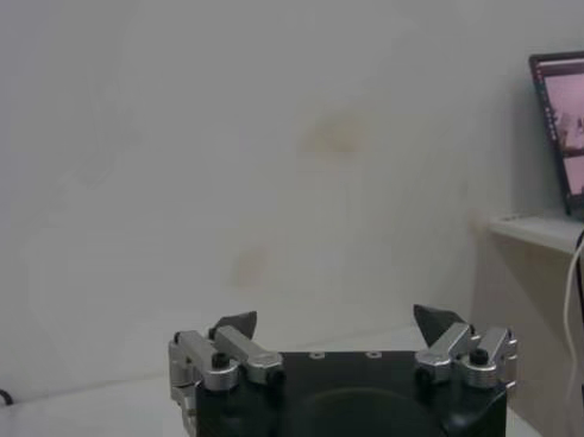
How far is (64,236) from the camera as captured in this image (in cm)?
55.7

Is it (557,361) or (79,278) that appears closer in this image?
(79,278)

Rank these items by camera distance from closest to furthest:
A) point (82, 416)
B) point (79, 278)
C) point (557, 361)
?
1. point (82, 416)
2. point (79, 278)
3. point (557, 361)

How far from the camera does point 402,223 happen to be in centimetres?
63.0

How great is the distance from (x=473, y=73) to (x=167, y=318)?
61.6 cm

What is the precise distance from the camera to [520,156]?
648 mm

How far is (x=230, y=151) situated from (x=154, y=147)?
0.10m

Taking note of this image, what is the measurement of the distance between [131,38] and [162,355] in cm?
45.0

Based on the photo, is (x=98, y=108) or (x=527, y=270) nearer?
(x=98, y=108)

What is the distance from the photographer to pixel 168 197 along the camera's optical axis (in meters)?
0.57

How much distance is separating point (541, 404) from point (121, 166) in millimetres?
847

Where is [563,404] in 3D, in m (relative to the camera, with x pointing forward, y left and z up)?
(0.710, -0.525, -0.360)

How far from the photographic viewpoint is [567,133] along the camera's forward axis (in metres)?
0.58

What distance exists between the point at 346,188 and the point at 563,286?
1.504 feet

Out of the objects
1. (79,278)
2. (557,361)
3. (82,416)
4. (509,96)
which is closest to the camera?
(82,416)

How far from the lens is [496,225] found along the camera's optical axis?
62.7 centimetres

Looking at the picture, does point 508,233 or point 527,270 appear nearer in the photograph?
point 508,233

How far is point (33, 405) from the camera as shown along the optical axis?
56.1 centimetres

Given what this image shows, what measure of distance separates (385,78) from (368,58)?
41mm

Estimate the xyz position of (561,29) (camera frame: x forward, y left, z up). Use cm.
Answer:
(63.3, -45.7, 32.1)

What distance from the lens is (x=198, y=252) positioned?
1.923ft

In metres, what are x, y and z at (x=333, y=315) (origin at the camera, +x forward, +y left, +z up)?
(0.632, -0.068, -0.158)

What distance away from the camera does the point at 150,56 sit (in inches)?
21.41
